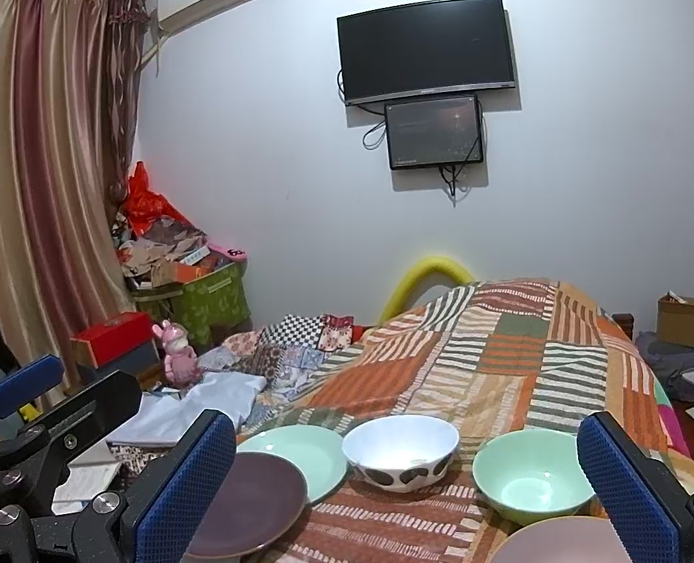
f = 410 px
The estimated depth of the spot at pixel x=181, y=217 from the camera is 2.19 m.
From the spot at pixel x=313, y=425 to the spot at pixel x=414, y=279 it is 1.23 m.
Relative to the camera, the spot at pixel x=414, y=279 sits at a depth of 1.79 m.
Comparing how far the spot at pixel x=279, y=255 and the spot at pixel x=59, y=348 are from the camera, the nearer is the spot at pixel x=59, y=348.
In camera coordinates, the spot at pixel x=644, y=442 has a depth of 0.42 m.
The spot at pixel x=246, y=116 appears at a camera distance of 1.92 m.
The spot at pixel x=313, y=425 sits 0.64 m from the camera.
